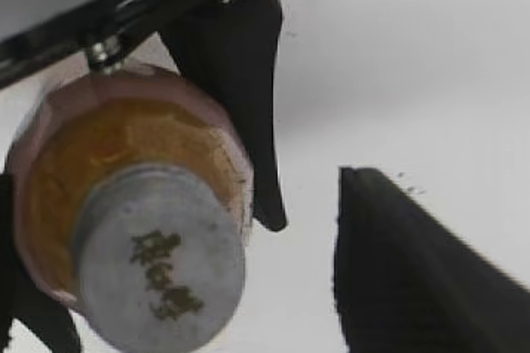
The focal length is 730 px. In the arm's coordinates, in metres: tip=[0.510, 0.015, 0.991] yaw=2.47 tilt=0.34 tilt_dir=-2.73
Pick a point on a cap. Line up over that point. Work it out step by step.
Cap: pixel (159, 260)
Where the gripper would land: (182, 227)
Error right in the image ≈ -0.005 m
Error up in the image ≈ -0.004 m
Image right, in the arm's axes = (cos(yaw), sin(yaw)) = (cos(2.47), sin(2.47)) = (-0.783, 0.622)
Image up, in the arm's axes = (-sin(yaw), cos(yaw)) = (-0.622, -0.783)
Move = error right × image right + error up × image up = -0.005 × (-0.783, 0.622) + (-0.004) × (-0.622, -0.783) = (0.006, 0.000) m
Goal = tip + move = (0.510, 0.015) + (0.006, 0.000) = (0.516, 0.015) m
Distance to move = √(0.006² + 0.000²) = 0.006 m
Already lined up (within 0.02 m)? 0.006 < 0.02, so yes
